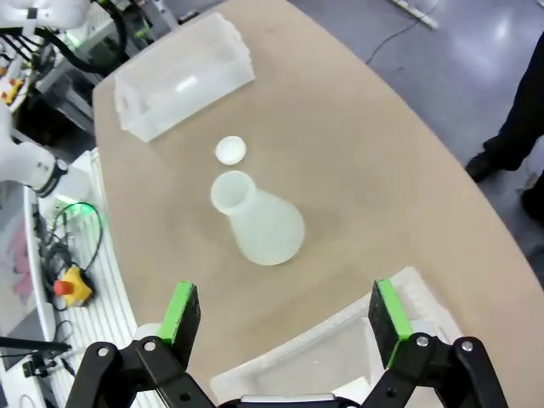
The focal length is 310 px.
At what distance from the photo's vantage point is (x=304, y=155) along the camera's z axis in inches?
19.70

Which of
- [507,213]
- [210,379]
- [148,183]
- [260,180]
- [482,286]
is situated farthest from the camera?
[507,213]

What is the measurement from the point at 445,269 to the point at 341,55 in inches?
17.52

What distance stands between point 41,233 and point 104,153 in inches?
16.99

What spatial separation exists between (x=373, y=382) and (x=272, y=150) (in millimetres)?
397

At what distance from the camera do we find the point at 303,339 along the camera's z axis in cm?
33.5

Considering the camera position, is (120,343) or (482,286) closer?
(482,286)

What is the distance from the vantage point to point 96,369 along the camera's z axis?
7.7 centimetres

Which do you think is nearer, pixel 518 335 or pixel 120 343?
pixel 518 335

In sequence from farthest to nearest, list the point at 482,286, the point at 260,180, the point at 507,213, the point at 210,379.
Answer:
the point at 507,213, the point at 260,180, the point at 210,379, the point at 482,286

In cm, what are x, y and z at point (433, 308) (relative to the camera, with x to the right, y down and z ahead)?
(18.7, 11.8, 31.4)

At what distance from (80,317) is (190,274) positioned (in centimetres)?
46.3

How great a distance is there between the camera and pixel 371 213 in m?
0.439

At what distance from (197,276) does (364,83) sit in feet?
1.476

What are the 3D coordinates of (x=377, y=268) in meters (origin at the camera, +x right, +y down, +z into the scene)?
(0.146, 0.084, 0.411)

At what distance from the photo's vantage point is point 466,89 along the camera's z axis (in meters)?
1.431

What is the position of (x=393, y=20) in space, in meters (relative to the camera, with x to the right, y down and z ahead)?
(0.814, -1.286, 1.717)

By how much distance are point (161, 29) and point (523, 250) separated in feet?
9.749

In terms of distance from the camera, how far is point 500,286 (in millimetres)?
350

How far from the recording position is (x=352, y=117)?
1.650 ft

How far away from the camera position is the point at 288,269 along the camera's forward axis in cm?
44.3

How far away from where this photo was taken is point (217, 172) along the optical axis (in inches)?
20.98
